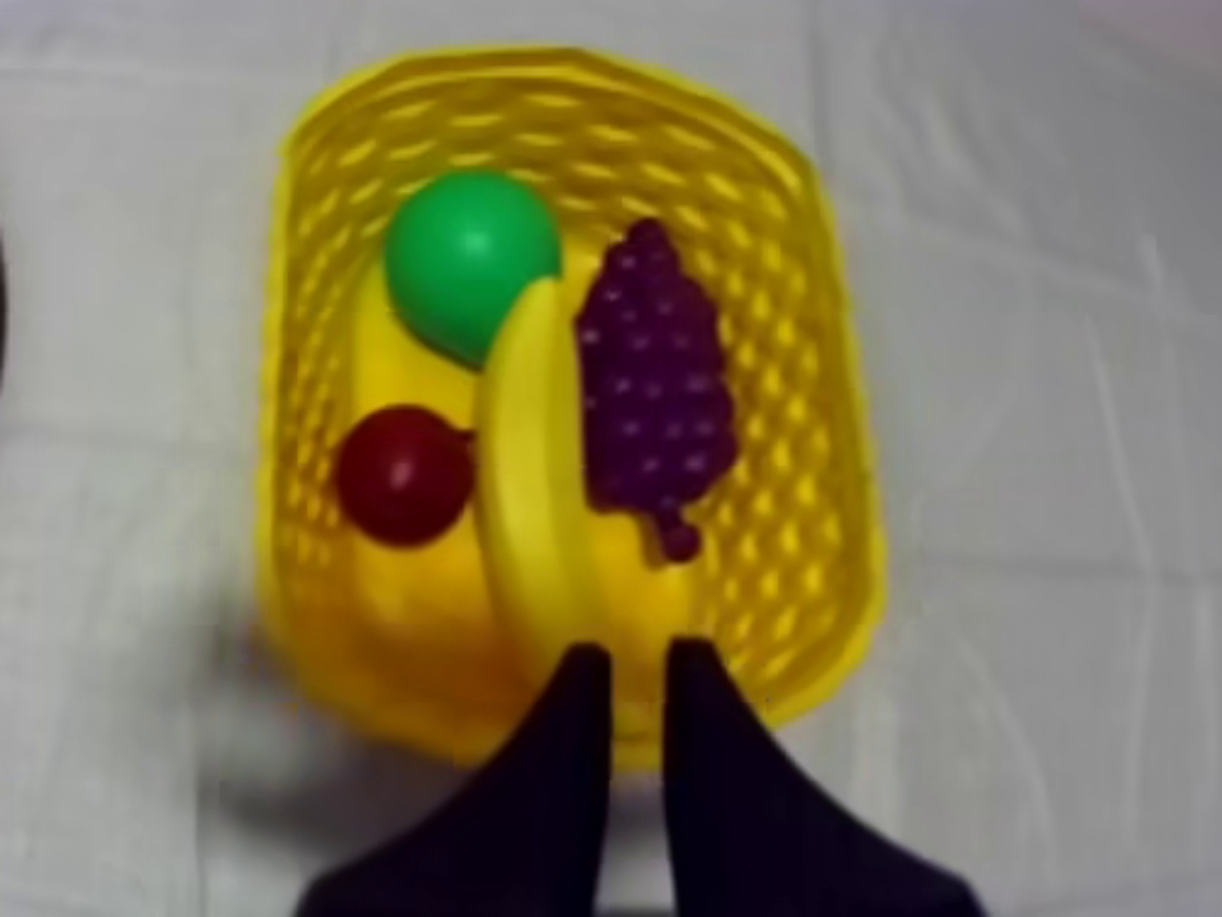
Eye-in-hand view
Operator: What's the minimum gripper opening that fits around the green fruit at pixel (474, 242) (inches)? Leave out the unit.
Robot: 2.5
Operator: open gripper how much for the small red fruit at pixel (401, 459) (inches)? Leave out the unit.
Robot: 1.8
